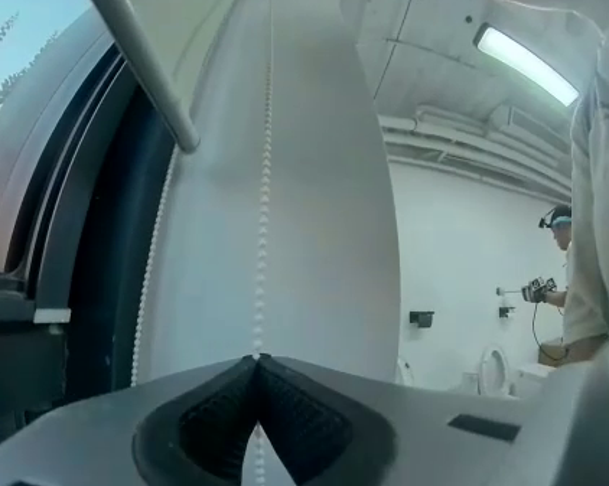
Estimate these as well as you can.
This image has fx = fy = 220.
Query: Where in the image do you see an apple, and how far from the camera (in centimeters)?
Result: I don't see an apple.
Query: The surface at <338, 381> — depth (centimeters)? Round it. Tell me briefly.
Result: Looking through the camera, the surface at <338, 381> is about 8 cm away.
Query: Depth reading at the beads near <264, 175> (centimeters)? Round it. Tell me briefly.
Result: In this image, the depth of the beads near <264, 175> is roughly 20 cm.
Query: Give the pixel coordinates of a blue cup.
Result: The camera can't see the blue cup from here.
